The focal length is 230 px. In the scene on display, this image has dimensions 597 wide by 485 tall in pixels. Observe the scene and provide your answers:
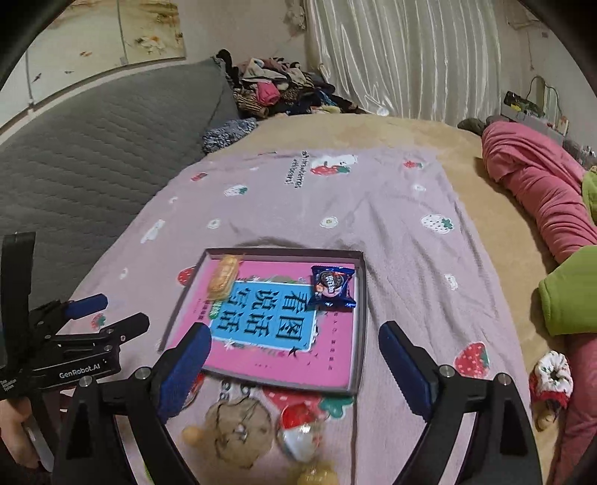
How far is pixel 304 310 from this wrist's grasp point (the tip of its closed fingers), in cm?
22.4

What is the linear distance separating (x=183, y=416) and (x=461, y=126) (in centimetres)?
189.5

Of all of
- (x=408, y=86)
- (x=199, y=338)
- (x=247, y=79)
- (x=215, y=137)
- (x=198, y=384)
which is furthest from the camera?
(x=408, y=86)

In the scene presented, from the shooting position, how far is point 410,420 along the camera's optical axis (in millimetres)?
204

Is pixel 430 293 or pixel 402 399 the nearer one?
pixel 402 399

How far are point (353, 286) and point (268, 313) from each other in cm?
14.2

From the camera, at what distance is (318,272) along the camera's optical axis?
1.200 ft

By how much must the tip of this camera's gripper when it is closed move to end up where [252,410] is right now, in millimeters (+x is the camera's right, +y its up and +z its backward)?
(-55, -147, -105)

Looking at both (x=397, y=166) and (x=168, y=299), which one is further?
(x=397, y=166)

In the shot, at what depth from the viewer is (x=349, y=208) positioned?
486 millimetres

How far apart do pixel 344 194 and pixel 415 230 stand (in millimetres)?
195

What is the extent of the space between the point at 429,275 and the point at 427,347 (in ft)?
0.434

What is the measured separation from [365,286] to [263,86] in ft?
5.516

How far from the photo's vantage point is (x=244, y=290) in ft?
1.287

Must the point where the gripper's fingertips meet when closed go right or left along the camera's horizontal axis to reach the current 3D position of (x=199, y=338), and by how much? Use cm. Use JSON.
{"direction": "left", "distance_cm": 4.9}

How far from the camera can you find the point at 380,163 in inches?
25.02

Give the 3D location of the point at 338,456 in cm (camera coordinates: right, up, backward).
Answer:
(4.9, -22.8, -19.2)

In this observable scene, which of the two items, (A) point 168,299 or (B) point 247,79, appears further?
(B) point 247,79

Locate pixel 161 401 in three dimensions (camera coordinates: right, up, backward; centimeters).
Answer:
(-4.8, -5.1, -6.0)

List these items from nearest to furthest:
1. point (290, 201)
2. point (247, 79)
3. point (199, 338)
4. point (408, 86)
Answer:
point (199, 338) → point (290, 201) → point (247, 79) → point (408, 86)

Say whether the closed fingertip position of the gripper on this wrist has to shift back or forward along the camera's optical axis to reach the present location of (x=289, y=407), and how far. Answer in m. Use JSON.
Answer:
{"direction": "forward", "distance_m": 0.091}

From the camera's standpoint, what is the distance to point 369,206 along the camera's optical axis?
1.564ft

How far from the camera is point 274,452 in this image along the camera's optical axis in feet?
0.669

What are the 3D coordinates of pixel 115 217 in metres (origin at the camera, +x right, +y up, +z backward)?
(-0.650, 0.157, -0.623)

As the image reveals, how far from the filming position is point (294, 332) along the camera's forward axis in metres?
0.325

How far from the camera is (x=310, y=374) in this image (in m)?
0.278

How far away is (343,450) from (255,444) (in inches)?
4.07
